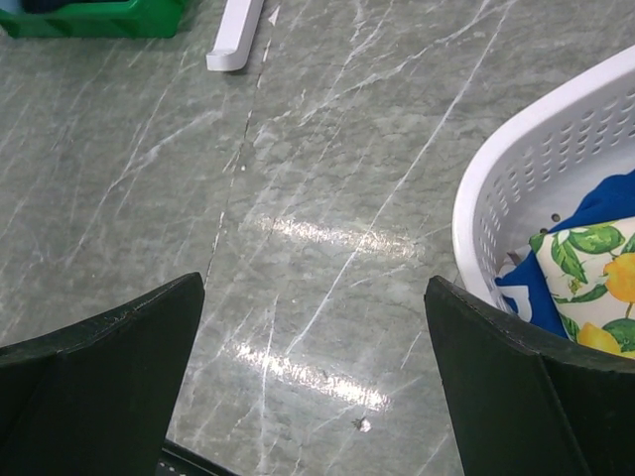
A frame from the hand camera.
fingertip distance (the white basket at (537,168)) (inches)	6.7
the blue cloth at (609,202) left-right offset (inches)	right: 6.6
